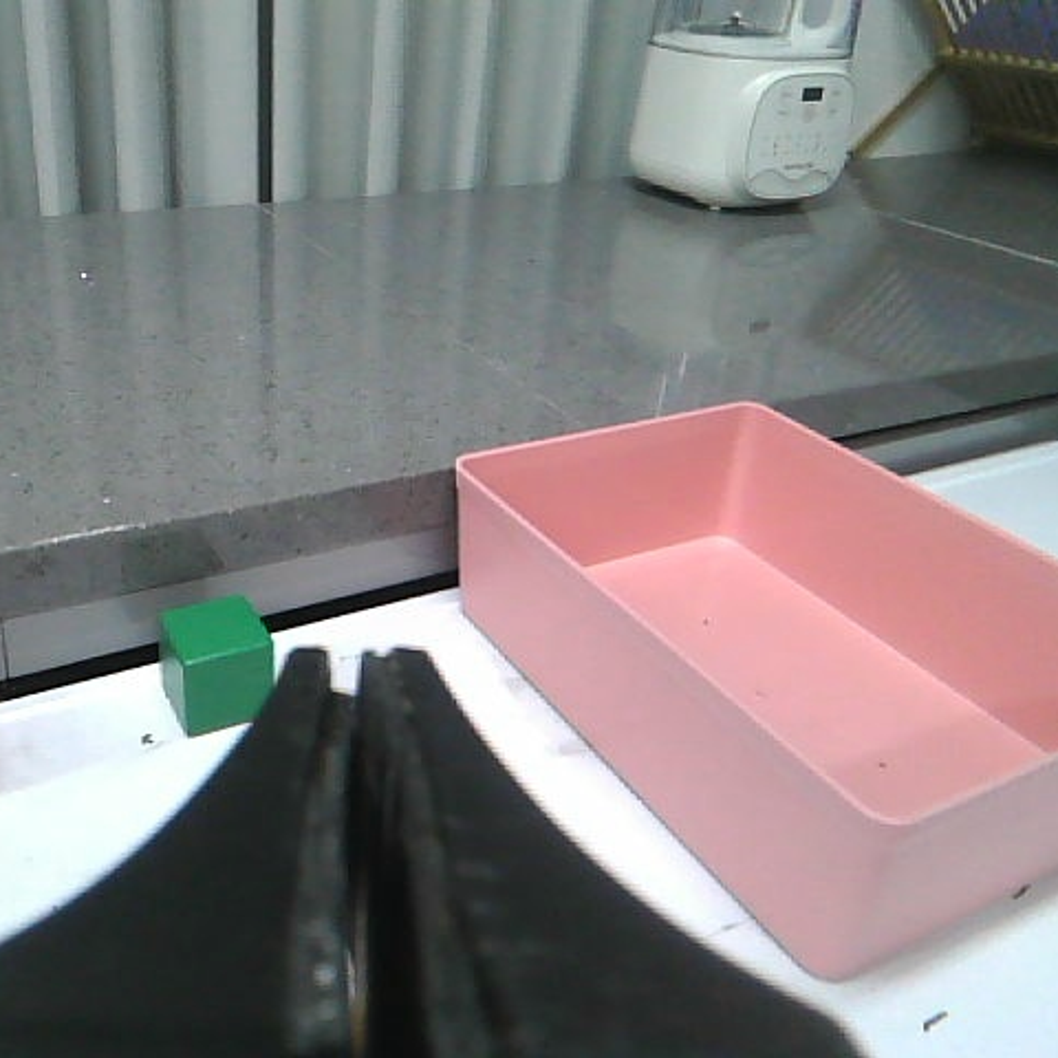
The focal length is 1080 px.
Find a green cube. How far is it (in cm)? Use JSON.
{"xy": [214, 660], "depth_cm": 54.4}
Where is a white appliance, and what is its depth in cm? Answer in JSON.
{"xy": [752, 102], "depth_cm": 115.0}
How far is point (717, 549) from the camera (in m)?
0.747
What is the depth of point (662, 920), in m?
0.070
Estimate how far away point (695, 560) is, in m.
0.731
